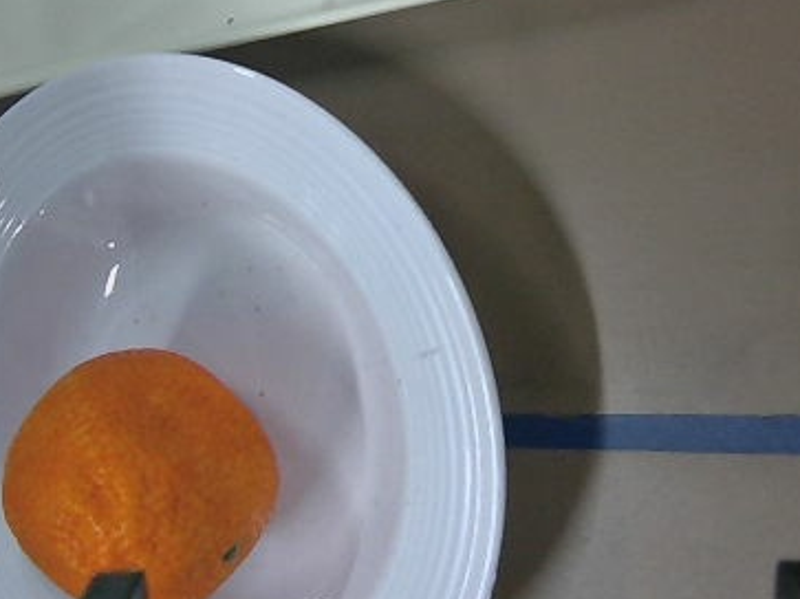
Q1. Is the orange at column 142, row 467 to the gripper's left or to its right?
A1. left

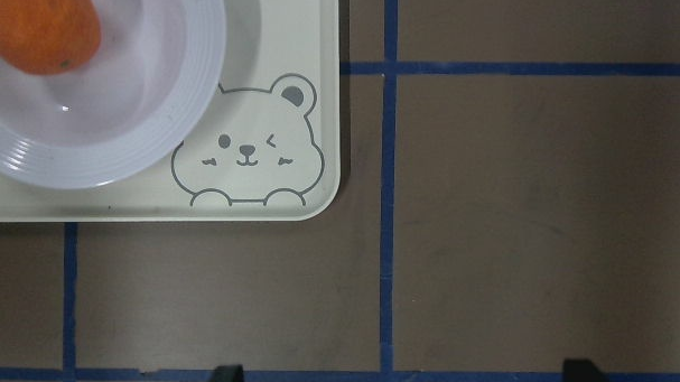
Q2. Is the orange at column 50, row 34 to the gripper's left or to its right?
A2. left

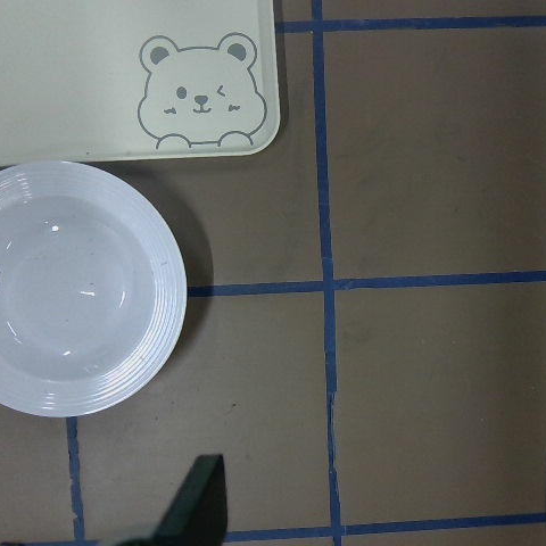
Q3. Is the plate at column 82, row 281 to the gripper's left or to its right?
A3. left

